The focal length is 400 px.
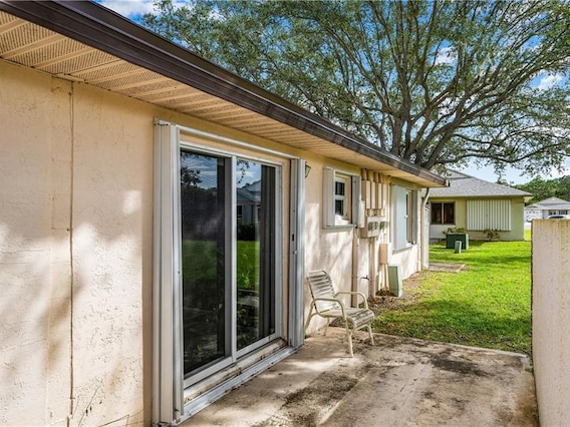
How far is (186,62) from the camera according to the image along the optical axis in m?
2.51

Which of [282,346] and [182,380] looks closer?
[182,380]

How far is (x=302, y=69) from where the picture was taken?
14.6m

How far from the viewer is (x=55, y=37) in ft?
6.27

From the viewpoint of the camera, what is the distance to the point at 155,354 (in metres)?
3.13

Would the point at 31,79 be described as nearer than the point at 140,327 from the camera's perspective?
Yes

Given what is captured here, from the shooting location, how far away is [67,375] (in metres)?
2.56

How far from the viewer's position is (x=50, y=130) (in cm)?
246

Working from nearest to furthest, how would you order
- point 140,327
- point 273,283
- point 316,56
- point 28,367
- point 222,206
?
point 28,367 < point 140,327 < point 222,206 < point 273,283 < point 316,56

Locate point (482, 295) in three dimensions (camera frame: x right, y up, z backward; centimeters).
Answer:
(417, -173, -825)

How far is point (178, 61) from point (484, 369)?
4.29 metres

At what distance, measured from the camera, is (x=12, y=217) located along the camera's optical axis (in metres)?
2.29

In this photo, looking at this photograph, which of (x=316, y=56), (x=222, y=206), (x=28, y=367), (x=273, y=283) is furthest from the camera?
(x=316, y=56)

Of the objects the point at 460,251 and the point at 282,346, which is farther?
the point at 460,251

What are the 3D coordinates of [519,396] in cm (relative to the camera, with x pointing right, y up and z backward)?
(220, -172, -364)

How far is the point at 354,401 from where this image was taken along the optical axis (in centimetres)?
358

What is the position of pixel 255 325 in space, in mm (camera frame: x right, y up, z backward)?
(-339, -1289, -4585)

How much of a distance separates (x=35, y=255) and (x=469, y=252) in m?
16.7

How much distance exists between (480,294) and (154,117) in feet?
25.5

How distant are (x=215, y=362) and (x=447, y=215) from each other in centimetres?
2175

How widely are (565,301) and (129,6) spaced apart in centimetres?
1331

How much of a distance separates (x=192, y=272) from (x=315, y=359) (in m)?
1.98

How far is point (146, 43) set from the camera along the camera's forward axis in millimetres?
2195
